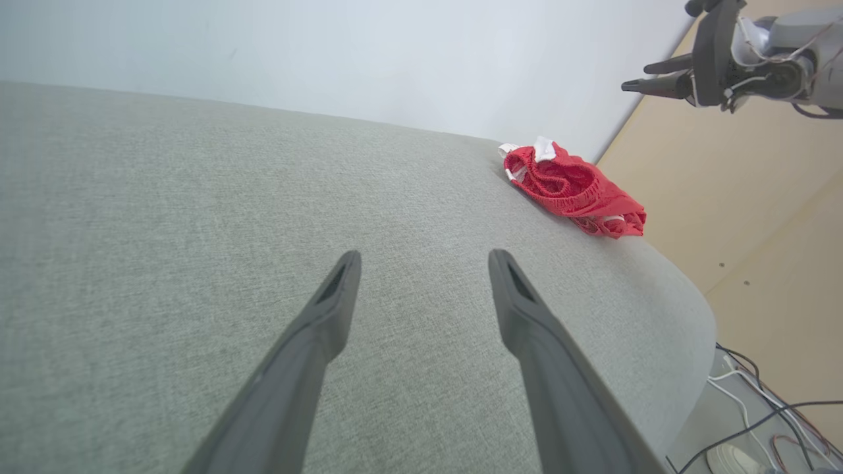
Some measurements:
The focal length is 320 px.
Relative to the grey cushion near (188, 206), how far left/right, up/down and forward/back is the red garment near (563, 182), using the camera's directions? Measure in cm. A rough figure will do.

29 cm to the right, then 5 cm up, then 19 cm forward

Is the red garment near (563, 182) narrow enough for fingers limited to a 14 cm opening?

yes

